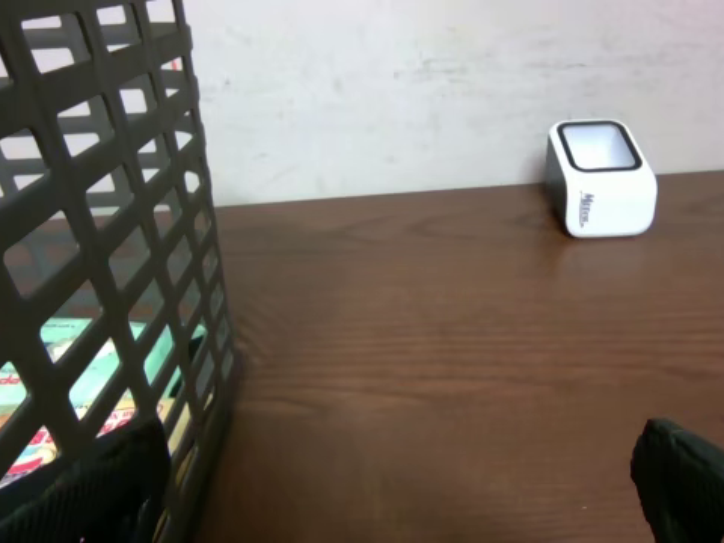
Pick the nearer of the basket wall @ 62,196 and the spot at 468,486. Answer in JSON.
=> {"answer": "basket wall @ 62,196"}
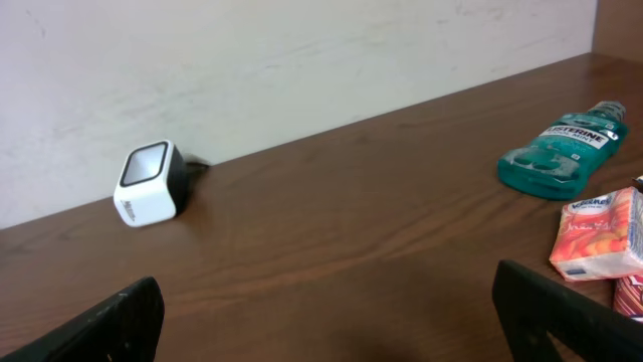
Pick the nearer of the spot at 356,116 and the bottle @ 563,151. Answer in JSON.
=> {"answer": "bottle @ 563,151"}
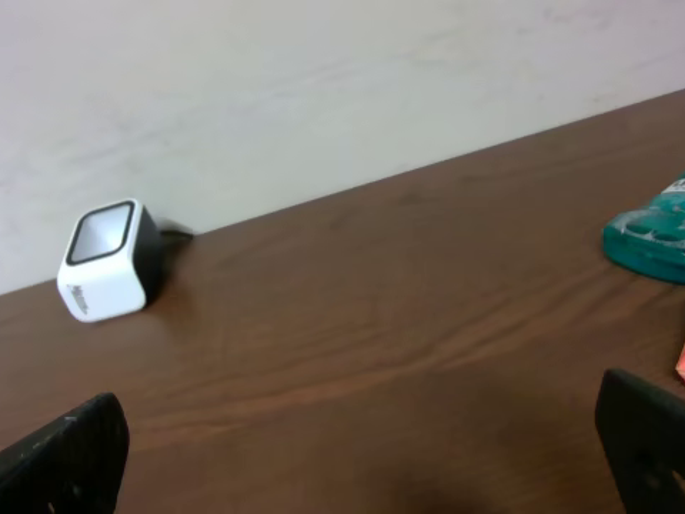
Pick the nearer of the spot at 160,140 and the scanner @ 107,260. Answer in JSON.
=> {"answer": "scanner @ 107,260"}
